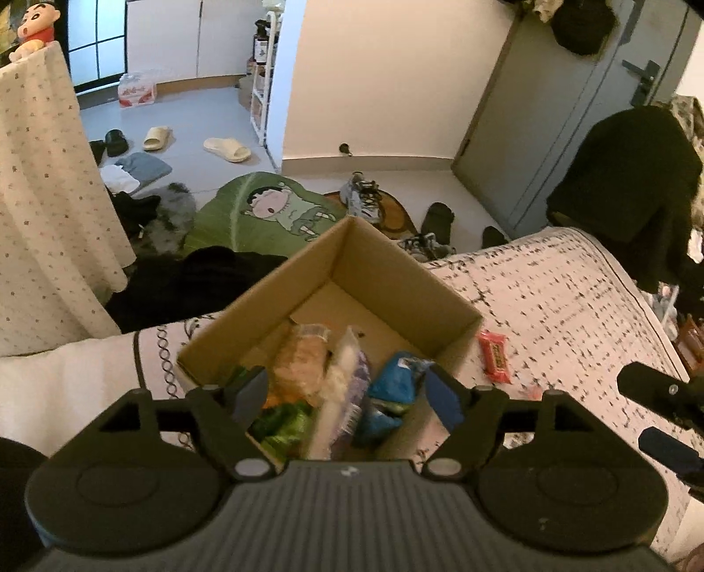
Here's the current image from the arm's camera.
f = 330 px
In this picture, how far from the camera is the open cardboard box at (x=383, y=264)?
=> 0.30 metres
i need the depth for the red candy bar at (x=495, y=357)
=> 0.34 metres
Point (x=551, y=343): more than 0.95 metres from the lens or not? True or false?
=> false
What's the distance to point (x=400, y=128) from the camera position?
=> 1.30 metres
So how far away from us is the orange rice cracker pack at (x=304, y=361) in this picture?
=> 0.26 metres
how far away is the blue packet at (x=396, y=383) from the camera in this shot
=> 0.28 metres
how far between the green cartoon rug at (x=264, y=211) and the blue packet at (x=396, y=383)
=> 0.95 metres
